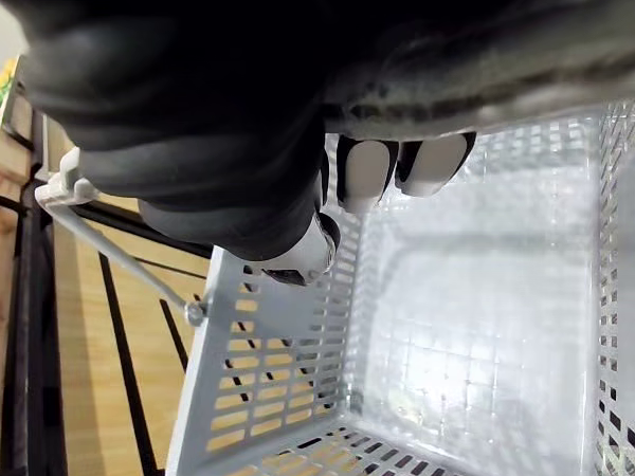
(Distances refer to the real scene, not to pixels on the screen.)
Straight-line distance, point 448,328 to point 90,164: 30.4 cm.
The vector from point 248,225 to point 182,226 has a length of 1.5 cm.
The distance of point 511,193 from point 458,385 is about 17.6 cm.
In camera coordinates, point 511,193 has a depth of 29.5 cm.
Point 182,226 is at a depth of 7.3 cm.
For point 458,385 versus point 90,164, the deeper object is point 458,385.
